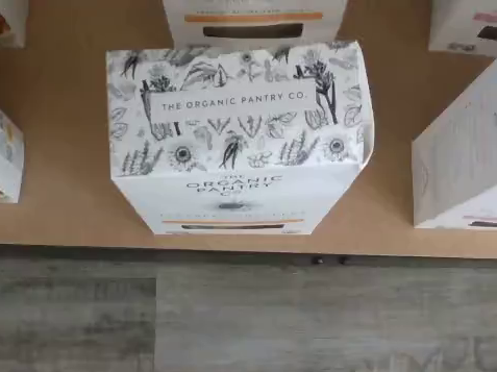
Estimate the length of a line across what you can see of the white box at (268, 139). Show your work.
Physical size ≈ 12.3 cm
Edges: (111, 145), (373, 136)
Size in pixels = √((373 - 111)² + (145 - 136)²) = 262 px
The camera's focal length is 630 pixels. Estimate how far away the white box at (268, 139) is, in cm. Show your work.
Distance = focal length · physical size / size in pixels = 630 · 12.3 / 262 = 29.6 cm
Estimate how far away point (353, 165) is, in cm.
29.5
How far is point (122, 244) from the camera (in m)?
0.485
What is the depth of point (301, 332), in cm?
53.3
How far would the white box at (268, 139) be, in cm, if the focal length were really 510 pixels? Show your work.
Distance = focal length · physical size / size in pixels = 510 · 12.3 / 262 = 23.9 cm
